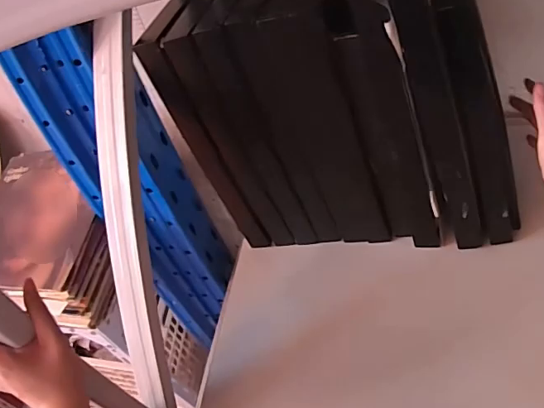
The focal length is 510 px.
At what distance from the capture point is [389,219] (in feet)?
2.212

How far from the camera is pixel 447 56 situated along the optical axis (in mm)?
468

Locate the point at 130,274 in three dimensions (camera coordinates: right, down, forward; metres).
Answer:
(-0.168, 0.080, 0.583)

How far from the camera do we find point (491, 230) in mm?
637

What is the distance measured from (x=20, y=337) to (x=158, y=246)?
474 millimetres

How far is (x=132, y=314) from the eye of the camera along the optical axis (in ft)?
1.953

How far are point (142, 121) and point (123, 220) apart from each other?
17.7 cm

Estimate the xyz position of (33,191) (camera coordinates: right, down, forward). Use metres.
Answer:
(-0.458, -0.026, 0.902)

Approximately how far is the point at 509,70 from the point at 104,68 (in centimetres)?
62.2

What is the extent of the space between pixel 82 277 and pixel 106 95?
12.06 inches

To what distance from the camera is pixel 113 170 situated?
571 mm

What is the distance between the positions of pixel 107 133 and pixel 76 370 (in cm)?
27.7

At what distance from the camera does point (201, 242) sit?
839 millimetres

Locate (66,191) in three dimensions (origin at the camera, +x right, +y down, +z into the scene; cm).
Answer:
(-37.0, -2.4, 86.5)

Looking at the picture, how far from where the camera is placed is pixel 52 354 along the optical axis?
38.3 cm

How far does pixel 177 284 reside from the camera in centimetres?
94.0

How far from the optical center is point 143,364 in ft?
1.977
